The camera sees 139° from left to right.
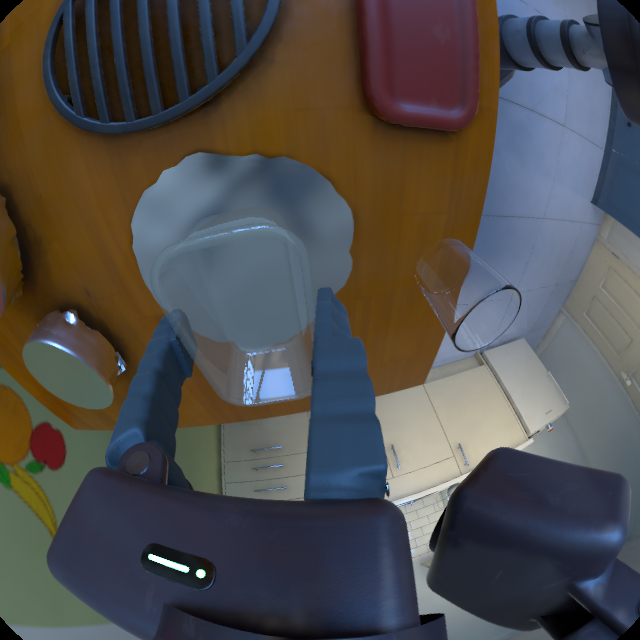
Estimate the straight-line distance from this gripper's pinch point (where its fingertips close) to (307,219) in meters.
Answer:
0.078

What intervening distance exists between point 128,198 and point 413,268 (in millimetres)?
278

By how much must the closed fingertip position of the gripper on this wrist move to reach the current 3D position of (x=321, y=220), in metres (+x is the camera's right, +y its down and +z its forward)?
(0.002, -0.076, 0.016)

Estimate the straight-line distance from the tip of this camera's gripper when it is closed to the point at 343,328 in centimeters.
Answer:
4.9

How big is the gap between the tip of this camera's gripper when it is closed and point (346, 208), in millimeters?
89

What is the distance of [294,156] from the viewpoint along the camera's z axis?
169 mm

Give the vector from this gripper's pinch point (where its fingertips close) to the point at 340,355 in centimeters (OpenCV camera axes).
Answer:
(0.9, 2.2, -8.7)

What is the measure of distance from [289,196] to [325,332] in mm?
123

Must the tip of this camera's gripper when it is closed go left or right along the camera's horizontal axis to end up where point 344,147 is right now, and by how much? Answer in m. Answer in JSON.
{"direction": "right", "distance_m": 0.019}

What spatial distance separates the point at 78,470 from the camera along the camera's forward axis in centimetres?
42.3

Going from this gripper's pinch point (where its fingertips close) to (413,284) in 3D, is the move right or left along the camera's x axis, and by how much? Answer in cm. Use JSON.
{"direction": "right", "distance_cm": 10.5}

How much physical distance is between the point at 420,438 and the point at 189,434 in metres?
1.391

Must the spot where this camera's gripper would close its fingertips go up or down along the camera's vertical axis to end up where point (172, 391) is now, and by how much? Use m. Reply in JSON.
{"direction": "down", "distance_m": 0.047}

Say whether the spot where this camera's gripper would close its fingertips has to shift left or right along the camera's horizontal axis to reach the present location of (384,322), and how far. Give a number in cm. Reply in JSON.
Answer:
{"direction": "right", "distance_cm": 7.9}

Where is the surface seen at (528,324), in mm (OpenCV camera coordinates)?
(1911, 41, 1885)

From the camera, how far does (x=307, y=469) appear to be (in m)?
0.061

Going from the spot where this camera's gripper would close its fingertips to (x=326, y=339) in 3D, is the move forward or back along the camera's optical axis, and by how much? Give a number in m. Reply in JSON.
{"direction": "back", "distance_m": 0.074}

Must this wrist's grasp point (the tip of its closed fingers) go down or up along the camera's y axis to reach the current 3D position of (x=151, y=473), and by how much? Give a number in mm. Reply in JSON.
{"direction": "down", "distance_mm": 58}

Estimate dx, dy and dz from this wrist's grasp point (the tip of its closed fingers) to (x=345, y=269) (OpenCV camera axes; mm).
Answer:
(25, -41, 54)

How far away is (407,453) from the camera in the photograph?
4.722 ft
